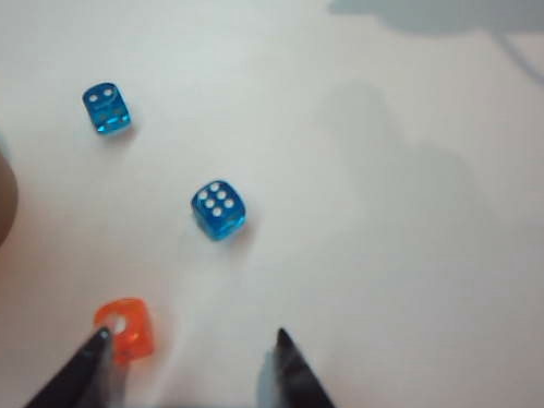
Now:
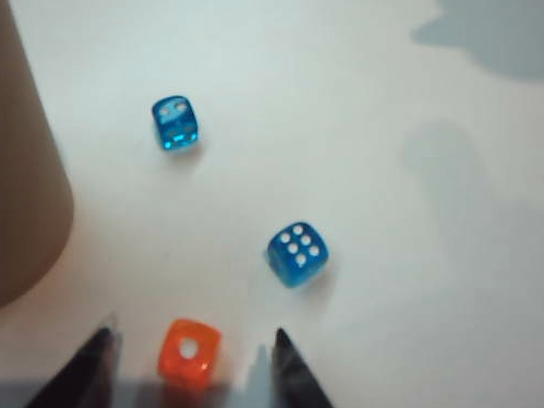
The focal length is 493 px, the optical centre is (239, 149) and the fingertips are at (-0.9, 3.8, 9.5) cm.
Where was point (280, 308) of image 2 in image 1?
[208, 260]
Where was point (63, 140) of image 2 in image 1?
[7, 135]
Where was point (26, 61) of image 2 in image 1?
out of view
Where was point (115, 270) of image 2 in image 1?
[56, 245]
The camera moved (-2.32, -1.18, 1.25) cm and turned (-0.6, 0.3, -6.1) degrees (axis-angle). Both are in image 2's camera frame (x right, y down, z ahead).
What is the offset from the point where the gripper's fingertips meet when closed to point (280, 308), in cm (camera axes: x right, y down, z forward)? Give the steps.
Match in image 1: (208, 260)
Lens distortion: small
Corrected for the turn = (208, 260) rotated by (0.6, -0.3, 6.1) degrees = (194, 251)
Shift in x = 194 - 280 = -86 px
Pixels from centre = 194 - 239 = -45 px
Depth = (focal length · move right - pixels from centre · move ahead) / shift = (493 · (-2.32) - (-45) · 1.25) / (-86) = (-1143.76 - (-56.25)) / (-86) = -1087.51 / (-86) = 12.6 cm
Right of the camera = (x - centre x) · depth / focal length = (280 - 239) · 12.6 / 493 = 1.0 cm
Down from the camera = (y - centre y) · depth / focal length = (308 - 149) · 12.6 / 493 = 4.1 cm
Offset = (right, down, depth) - fingertips = (1.0, 4.1, 12.6) - (-0.9, 3.8, 9.5) = (1.9, 0.3, 3.1) cm
Between the fingers? no
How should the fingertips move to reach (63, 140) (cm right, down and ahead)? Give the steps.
Match in image 1: (7, 135)
Lens distortion: small
Corrected for the turn = (7, 135) rotated by (0.6, -0.3, 6.1) degrees = (7, 105)
Shift in x = 7 - 63 = -56 px
Pixels from centre = 7 - 239 = -232 px
Depth = (focal length · move right - pixels from centre · move ahead) / shift = (493 · (-2.32) - (-232) · 1.25) / (-56) = (-1143.76 - (-290)) / (-56) = -853.76 / (-56) = 15.2 cm
Right of the camera = (x - centre x) · depth / focal length = (63 - 239) · 15.2 / 493 = -5.4 cm
Down from the camera = (y - centre y) · depth / focal length = (140 - 149) · 15.2 / 493 = -0.3 cm
Offset = (right, down, depth) - fingertips = (-5.4, -0.3, 15.2) - (-0.9, 3.8, 9.5) = (-4.5, -4.1, 5.7) cm
Between the fingers? no
